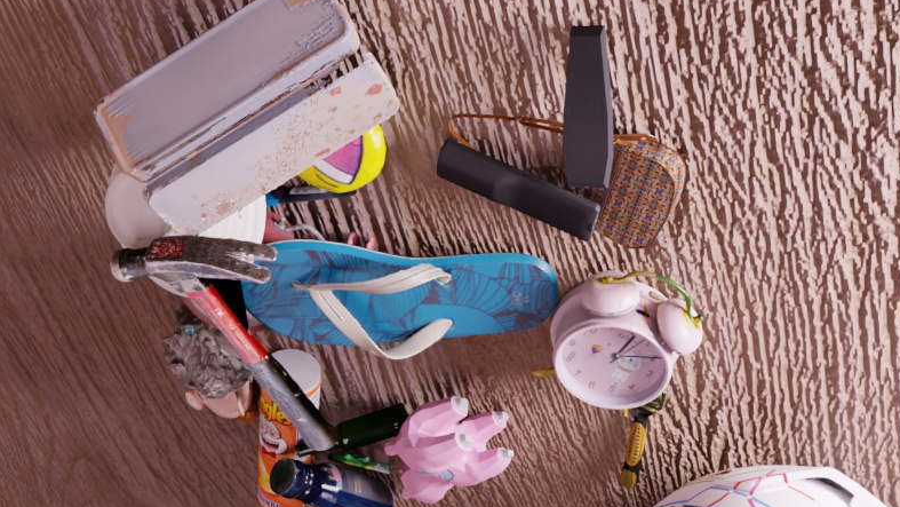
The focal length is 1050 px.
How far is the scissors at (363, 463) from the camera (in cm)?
112.7
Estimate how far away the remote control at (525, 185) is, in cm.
87.1
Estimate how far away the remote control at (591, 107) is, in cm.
80.6
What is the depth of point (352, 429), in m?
1.087
